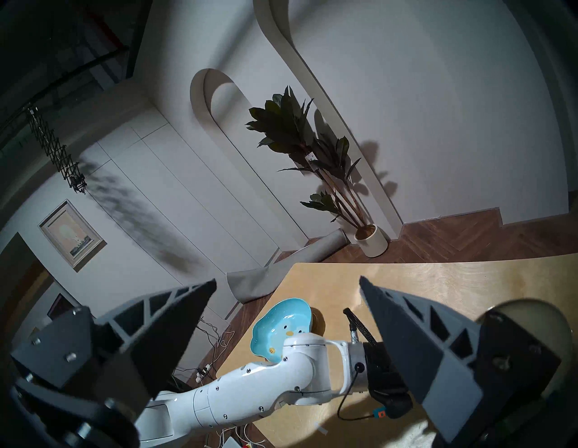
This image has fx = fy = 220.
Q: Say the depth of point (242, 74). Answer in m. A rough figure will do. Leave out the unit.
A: 1.6
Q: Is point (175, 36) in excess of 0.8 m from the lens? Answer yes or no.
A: yes
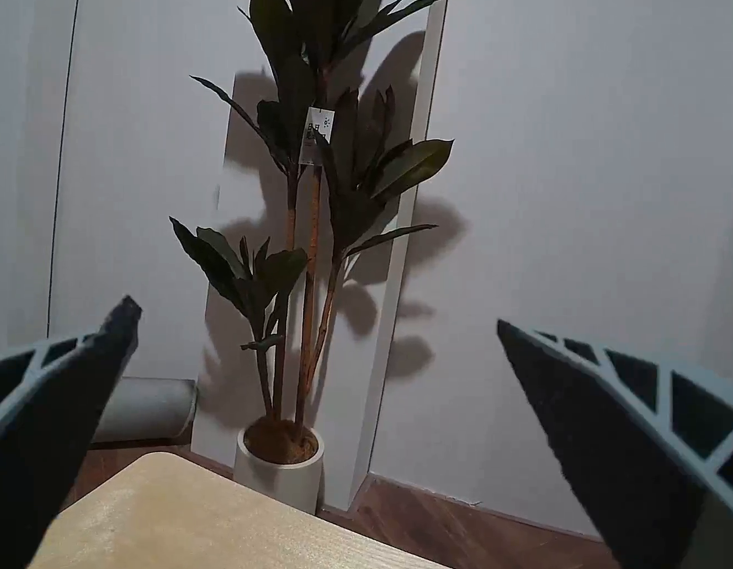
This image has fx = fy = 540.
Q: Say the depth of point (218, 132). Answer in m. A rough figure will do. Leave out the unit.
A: 1.6
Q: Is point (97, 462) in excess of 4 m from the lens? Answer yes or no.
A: no
